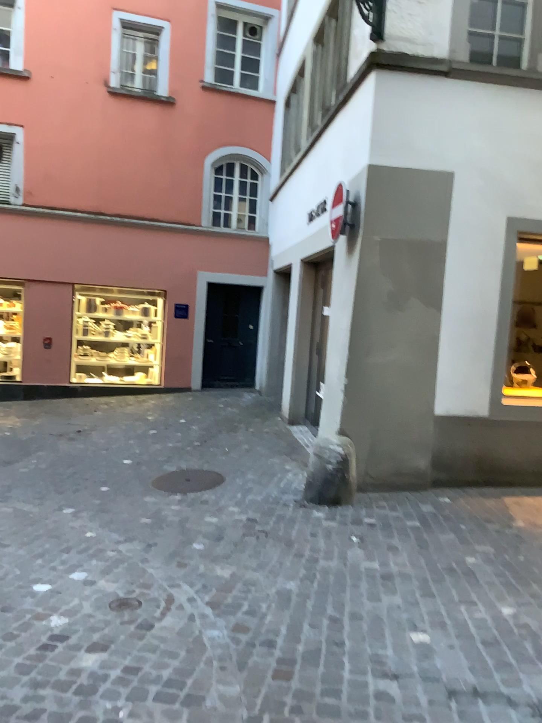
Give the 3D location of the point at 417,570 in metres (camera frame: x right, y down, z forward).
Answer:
(0.89, 1.30, 3.62)

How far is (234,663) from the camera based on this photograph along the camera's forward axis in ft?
8.50

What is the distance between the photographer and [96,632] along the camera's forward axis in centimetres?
277

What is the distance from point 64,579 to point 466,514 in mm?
3022

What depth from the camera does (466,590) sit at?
3.36 metres

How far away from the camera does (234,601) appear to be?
3174mm

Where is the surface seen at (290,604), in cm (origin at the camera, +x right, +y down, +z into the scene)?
(11, 131, 316)

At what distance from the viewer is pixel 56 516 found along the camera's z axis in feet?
14.7

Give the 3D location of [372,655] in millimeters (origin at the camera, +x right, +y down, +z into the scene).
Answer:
(457, 1342, 2684)

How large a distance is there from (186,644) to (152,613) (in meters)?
0.35

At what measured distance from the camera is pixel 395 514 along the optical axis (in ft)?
15.5

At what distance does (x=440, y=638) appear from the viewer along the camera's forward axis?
2.84m

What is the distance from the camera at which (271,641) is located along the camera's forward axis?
110 inches

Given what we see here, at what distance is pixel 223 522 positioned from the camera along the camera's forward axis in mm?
4441
